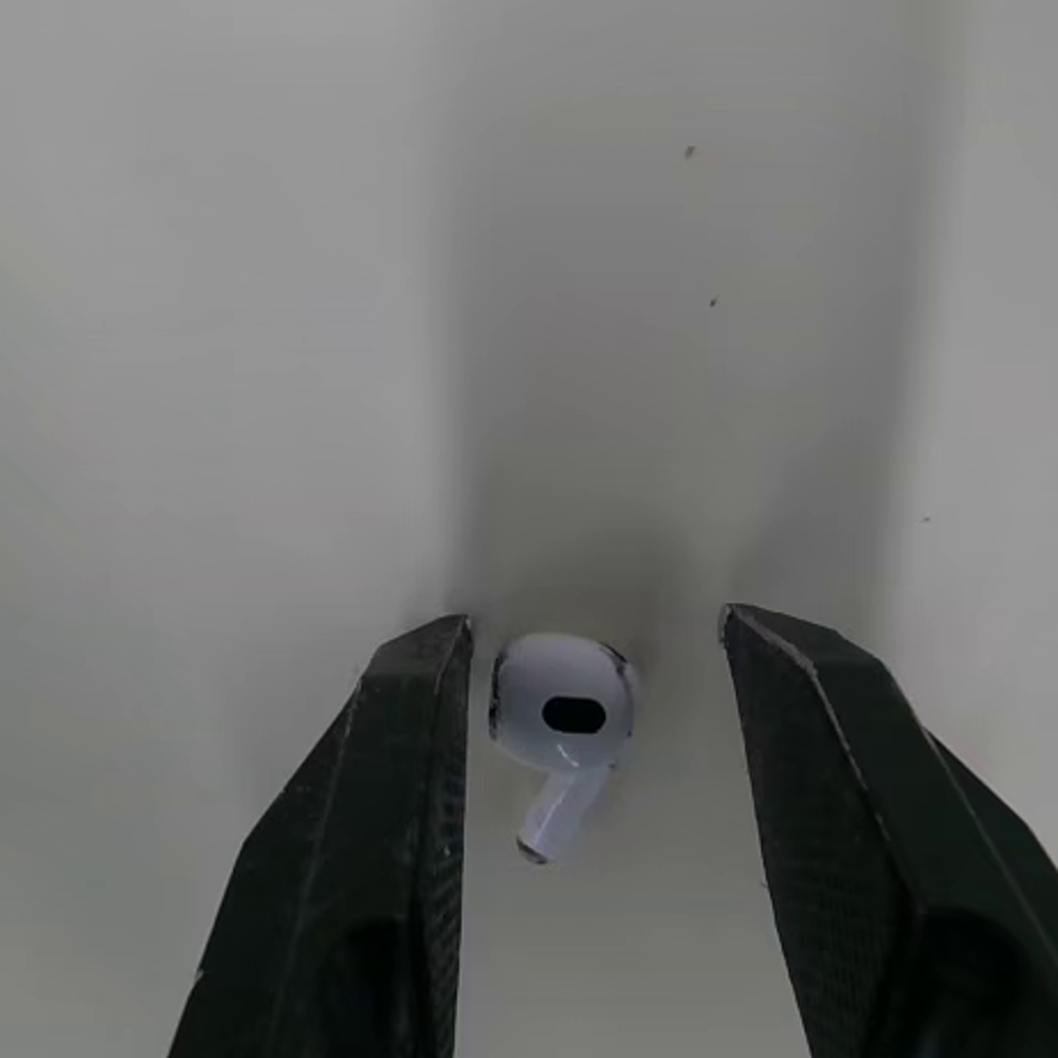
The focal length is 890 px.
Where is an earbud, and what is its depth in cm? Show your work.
Position in the image: (563, 691)
Opposite edges: (537, 862), (572, 637)
Size in pixels = sqrt((572 - 537)^2 + (862 - 637)^2) = 228 px
True size: about 2.8 cm
Distance = focal length * true size / size in pixels = 890 * 2.8 / 228 = 10.9 cm
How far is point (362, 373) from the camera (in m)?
0.095
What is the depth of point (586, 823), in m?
0.110
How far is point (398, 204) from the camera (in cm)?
8.9
